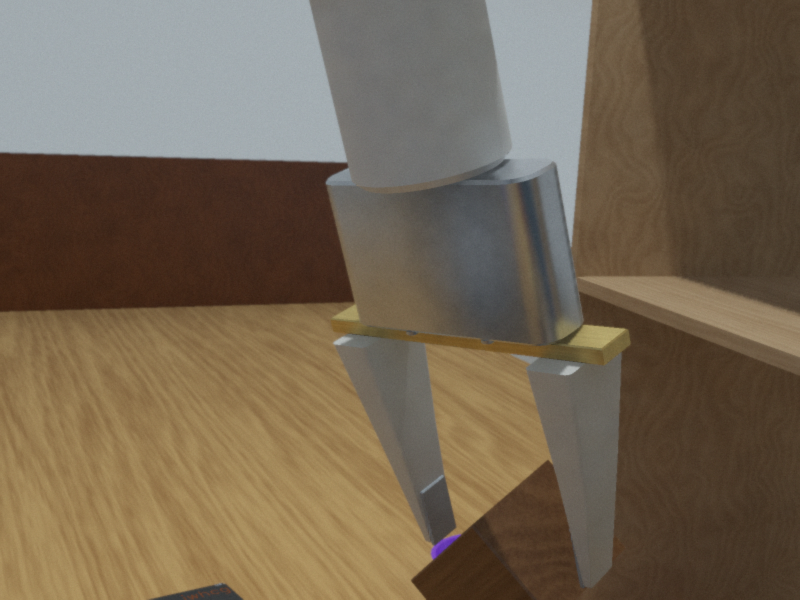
> Straight-line distance, the spot at x=352, y=275 to the block near x=511, y=550, in meters?
Around 0.113 metres.
> Nearer to camera: the spot at x=41, y=426, or the block near x=511, y=550?
The block near x=511, y=550.
> Depth of the spot at x=377, y=273 from the viewer, in meters?
Around 0.392 metres.
